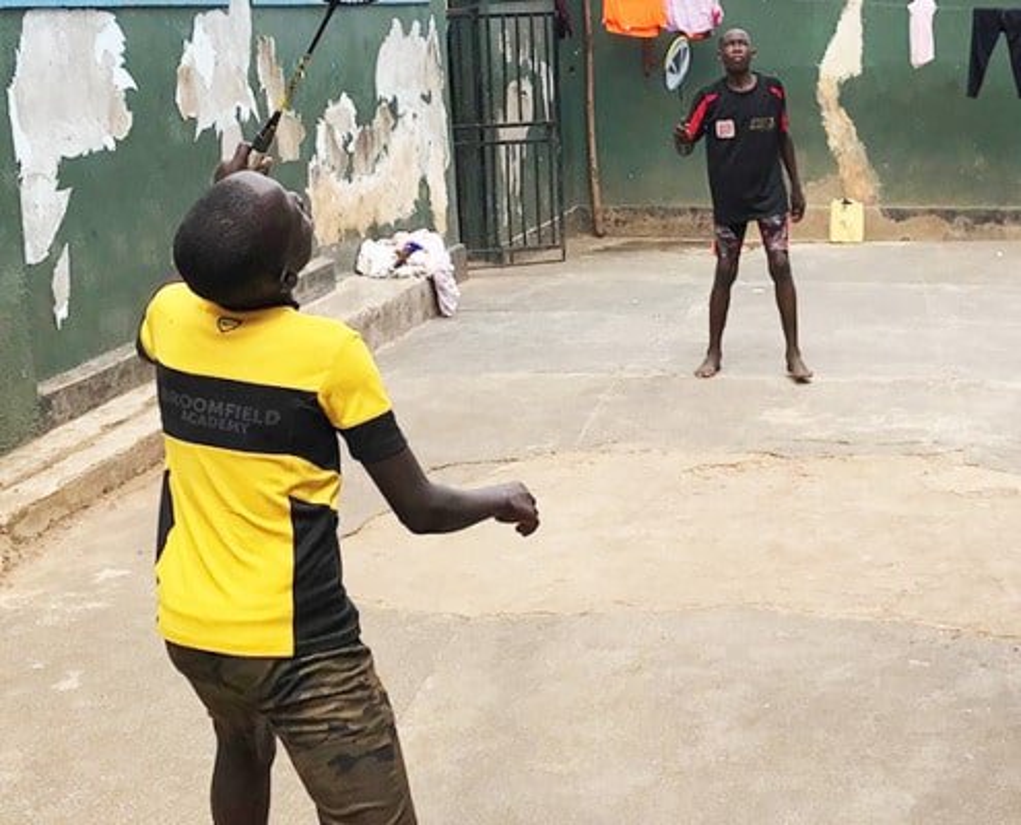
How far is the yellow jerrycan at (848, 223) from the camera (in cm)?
1279.7
